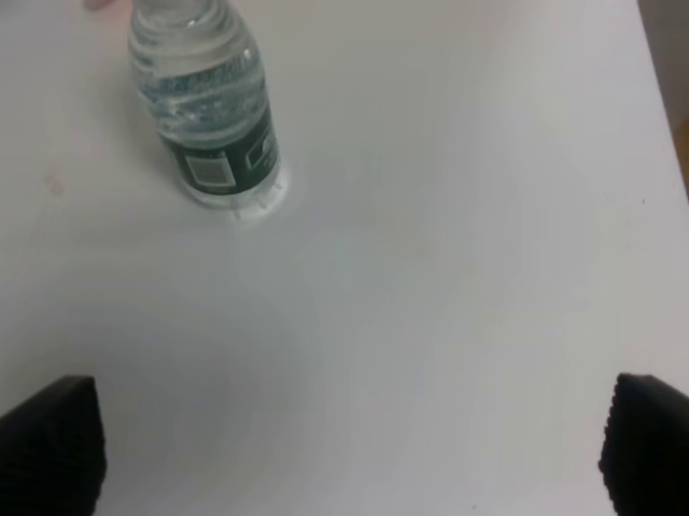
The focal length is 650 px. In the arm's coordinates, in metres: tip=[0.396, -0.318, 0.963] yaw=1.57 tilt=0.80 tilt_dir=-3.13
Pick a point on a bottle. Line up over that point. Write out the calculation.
Bottle: pixel (195, 56)
Where the gripper would land: (359, 504)
Offset right in the picture ≈ -0.064 m
Offset up in the picture ≈ 0.165 m
Picture right, in the arm's axes = (cos(yaw), sin(yaw)) = (cos(1.57), sin(1.57)) = (0.001, 1.000)
Picture up, in the arm's axes = (-sin(yaw), cos(yaw)) = (-1.000, 0.001)
Move = offset right × picture right + offset up × picture up = -0.064 × (0.001, 1.000) + 0.165 × (-1.000, 0.001) = (-0.165, -0.064) m
New position = tip + move = (0.396, -0.318) + (-0.165, -0.064) = (0.231, -0.382) m
Length of the move = √((-0.165)² + (-0.064)²) = 0.177 m
Lined up to begin with (within 0.02 m)? 0.177 ≥ 0.02, so no
